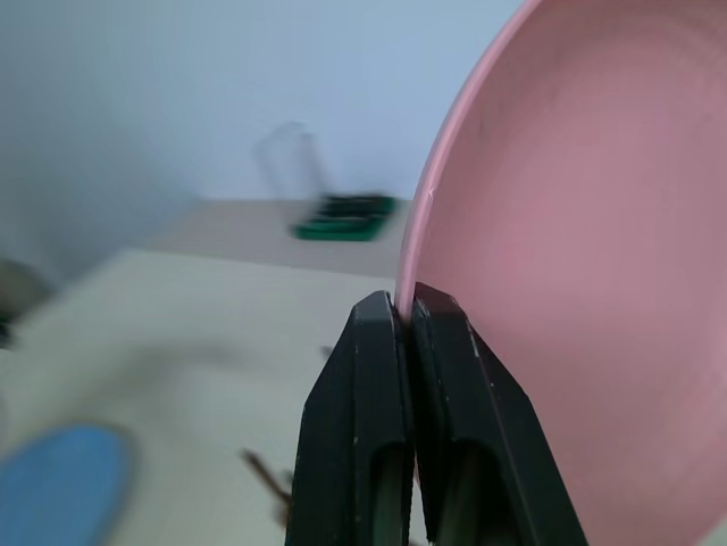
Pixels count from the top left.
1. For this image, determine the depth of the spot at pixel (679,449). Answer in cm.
14.9
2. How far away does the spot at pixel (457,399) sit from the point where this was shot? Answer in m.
0.063
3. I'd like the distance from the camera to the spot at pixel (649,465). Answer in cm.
14.6
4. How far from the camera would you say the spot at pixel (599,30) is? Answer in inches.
4.4
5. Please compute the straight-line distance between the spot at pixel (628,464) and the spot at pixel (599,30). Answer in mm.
130
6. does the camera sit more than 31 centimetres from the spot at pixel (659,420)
No
